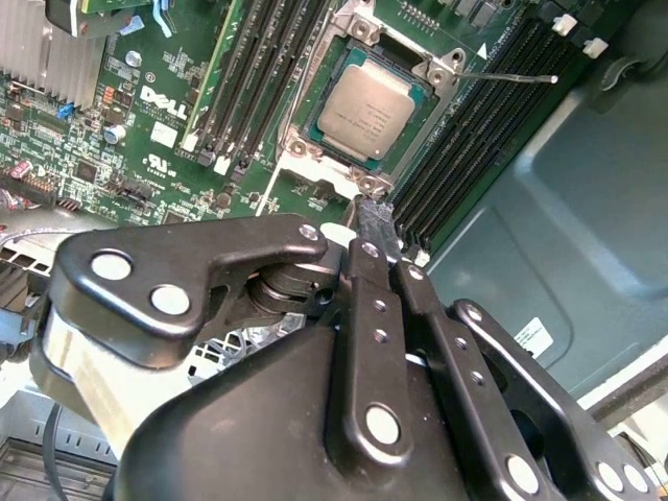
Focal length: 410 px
The z-distance from the camera to the cpu at pixel (364, 104) is 0.221 meters.
The distance between the lens and the point at (667, 194) is 0.151 meters.
The image puts the point at (350, 418) at a depth of 0.062 meters.
The depth at the point at (577, 247) is 0.176 meters.
